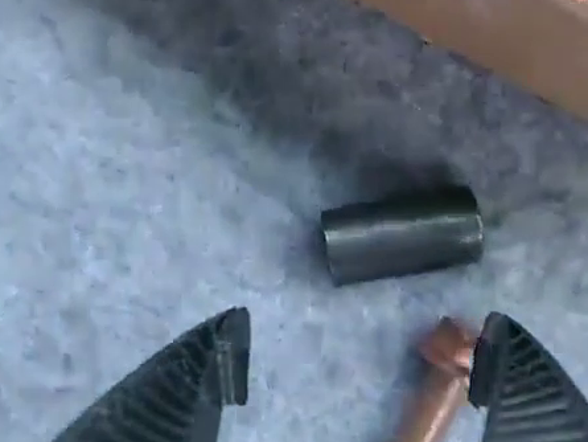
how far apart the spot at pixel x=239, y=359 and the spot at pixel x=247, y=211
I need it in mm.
about 46 mm
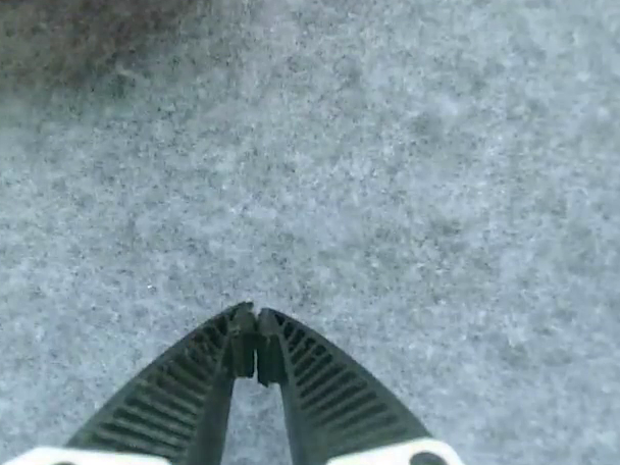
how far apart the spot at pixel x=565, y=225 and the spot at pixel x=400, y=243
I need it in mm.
about 44 mm
